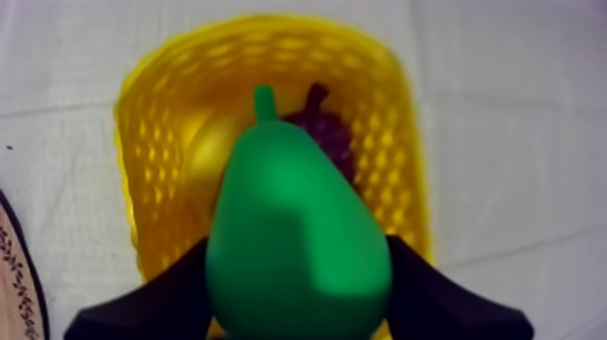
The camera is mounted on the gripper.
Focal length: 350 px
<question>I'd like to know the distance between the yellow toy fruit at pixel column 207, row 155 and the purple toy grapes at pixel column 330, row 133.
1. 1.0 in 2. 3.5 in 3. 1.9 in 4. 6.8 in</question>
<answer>2. 3.5 in</answer>
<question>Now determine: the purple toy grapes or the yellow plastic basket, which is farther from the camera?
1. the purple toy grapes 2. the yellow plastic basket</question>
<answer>1. the purple toy grapes</answer>
